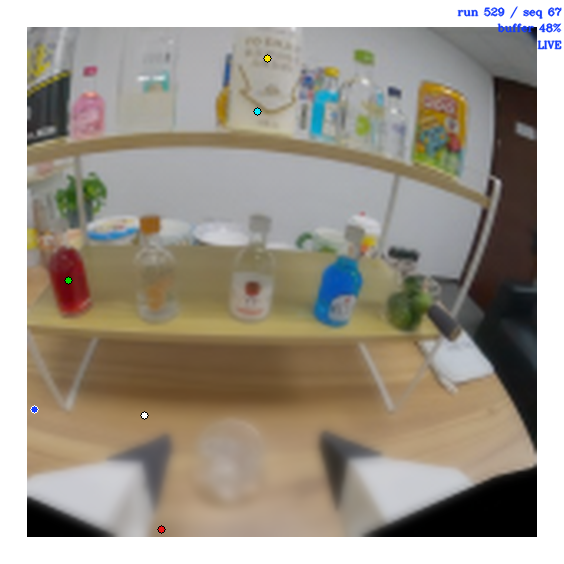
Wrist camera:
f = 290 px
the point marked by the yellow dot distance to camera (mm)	155
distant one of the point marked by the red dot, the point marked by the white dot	point marked by the white dot
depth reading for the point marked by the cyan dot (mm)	176
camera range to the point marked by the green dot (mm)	214
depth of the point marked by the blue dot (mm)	264
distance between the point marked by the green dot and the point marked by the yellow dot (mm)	252
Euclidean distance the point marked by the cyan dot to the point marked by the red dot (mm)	389
